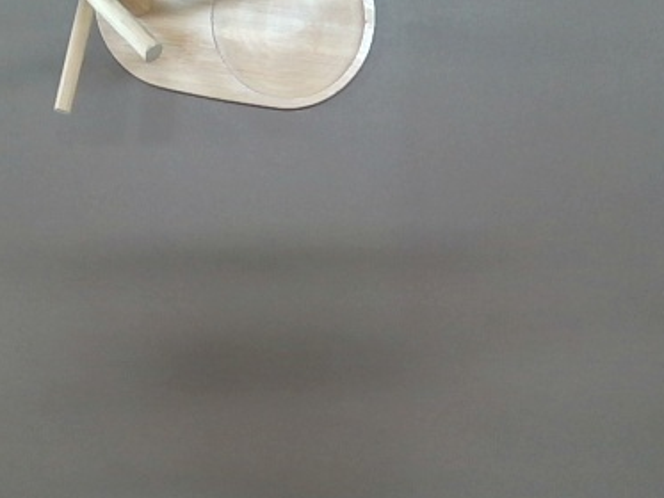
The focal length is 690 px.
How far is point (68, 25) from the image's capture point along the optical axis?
0.53 metres

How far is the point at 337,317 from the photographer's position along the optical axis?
0.60 metres

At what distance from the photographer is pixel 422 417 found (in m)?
0.62

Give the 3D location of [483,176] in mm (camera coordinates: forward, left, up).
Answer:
(578, -123, 59)

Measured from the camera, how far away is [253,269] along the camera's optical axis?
0.58 metres

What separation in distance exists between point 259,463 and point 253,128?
30.0 centimetres

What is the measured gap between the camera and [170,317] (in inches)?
23.14

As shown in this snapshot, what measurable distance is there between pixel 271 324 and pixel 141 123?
200 millimetres

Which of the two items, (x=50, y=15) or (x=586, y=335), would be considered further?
(x=586, y=335)

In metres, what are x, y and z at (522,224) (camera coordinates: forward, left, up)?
(0.589, -0.158, 0.020)

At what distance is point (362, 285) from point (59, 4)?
1.091 ft

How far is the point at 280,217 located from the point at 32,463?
0.32m

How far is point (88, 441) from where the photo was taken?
60.9 cm

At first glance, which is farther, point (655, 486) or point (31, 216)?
point (655, 486)

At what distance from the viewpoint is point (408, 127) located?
56.5 centimetres

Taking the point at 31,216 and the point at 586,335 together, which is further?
the point at 586,335

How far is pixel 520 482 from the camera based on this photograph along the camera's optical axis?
0.64m
